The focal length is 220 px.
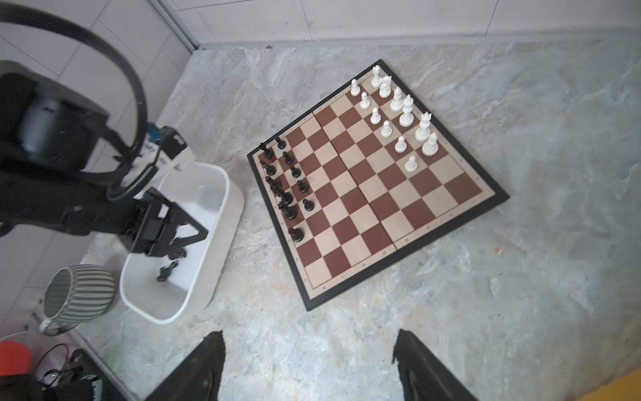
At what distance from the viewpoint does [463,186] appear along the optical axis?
0.294 m

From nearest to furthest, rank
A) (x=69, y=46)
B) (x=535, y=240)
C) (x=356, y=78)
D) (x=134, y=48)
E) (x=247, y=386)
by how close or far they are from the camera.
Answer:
1. (x=535, y=240)
2. (x=247, y=386)
3. (x=356, y=78)
4. (x=69, y=46)
5. (x=134, y=48)

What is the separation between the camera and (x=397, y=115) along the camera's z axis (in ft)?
1.160

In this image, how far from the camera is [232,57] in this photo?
572 millimetres

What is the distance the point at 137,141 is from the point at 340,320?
0.327m

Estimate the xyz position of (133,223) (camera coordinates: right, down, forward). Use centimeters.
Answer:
(-21.1, 0.7, 27.2)

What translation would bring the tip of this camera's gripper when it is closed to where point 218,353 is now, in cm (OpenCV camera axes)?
(-3.2, -0.4, -1.2)

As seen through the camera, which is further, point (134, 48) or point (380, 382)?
point (134, 48)

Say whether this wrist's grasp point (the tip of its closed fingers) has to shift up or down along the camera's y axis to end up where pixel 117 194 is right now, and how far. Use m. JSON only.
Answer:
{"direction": "up", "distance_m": 0.072}

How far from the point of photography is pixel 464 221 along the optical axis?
11.15 inches

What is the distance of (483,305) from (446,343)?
0.060 m

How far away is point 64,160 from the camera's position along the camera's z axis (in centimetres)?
20.8

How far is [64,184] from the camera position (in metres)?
0.219

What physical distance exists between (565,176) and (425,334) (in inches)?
9.70

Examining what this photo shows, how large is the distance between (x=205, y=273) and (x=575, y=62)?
23.29 inches

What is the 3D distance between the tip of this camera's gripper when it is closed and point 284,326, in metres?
0.265

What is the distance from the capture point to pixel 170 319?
0.328 m

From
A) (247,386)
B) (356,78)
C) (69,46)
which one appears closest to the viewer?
(247,386)

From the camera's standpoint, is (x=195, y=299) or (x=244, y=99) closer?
(x=195, y=299)

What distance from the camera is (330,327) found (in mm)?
314

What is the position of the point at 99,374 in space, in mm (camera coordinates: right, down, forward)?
(-388, 274, 415)

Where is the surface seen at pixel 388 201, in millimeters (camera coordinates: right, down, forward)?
(113, -19, 320)

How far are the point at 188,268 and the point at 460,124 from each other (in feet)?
1.675

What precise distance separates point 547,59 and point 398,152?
235 mm

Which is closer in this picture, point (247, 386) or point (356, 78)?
point (247, 386)

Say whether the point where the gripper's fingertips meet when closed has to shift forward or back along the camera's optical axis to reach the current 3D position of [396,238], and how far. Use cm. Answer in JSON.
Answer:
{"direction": "forward", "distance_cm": 20.8}

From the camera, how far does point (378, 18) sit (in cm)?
42.2
